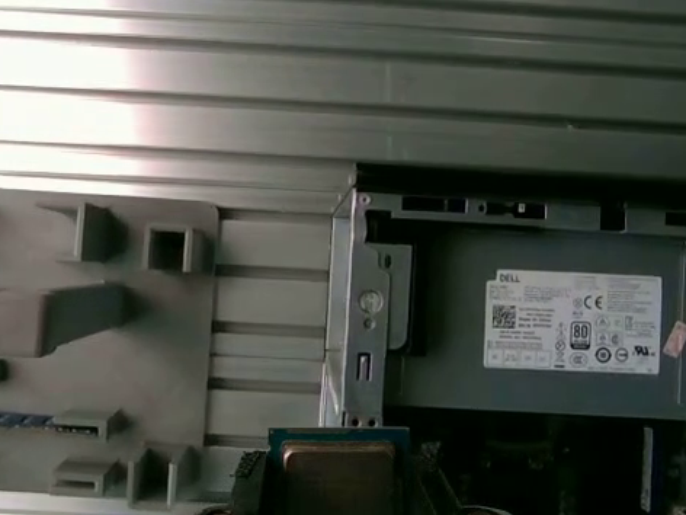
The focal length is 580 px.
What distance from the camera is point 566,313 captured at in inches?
10.14

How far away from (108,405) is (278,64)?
0.879 feet

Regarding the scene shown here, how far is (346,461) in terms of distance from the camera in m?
0.152

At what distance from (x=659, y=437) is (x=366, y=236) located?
270 millimetres

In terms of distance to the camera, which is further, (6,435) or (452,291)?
(6,435)

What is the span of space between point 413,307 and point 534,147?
229mm

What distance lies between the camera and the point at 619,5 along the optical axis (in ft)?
1.401

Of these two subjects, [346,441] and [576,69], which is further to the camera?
[576,69]

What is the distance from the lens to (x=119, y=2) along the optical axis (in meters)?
0.401

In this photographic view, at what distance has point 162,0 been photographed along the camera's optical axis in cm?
40.3

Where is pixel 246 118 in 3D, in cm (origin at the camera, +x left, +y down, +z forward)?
(6.9, -9.9, 40.6)

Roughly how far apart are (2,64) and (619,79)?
1.465 ft

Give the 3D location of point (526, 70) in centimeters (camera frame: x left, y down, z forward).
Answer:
(-13.2, -13.5, 42.1)

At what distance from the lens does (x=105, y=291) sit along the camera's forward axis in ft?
1.176

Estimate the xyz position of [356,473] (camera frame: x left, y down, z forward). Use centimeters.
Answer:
(-0.3, 5.6, 15.2)

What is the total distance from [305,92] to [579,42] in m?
0.201

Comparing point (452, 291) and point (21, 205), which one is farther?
point (21, 205)

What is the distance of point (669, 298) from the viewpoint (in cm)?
26.1

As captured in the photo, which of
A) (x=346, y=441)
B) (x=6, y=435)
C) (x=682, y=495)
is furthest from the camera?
(x=682, y=495)

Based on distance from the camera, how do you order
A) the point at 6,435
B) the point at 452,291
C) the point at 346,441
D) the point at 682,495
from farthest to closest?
1. the point at 682,495
2. the point at 6,435
3. the point at 452,291
4. the point at 346,441

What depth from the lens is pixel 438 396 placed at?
0.253 metres

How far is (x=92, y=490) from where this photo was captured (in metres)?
0.366

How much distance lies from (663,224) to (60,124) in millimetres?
376
